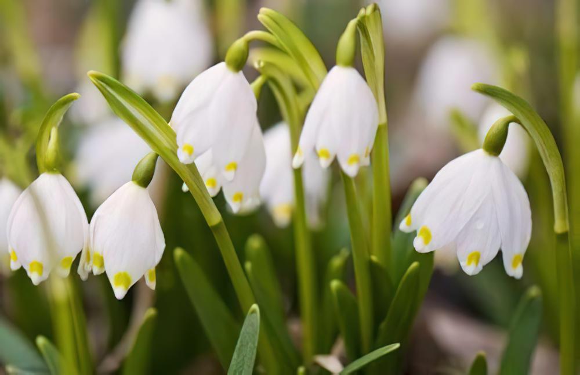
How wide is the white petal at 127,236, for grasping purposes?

13 millimetres

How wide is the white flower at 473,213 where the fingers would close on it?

21 millimetres

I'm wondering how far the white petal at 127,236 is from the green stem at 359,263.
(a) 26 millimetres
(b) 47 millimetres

b

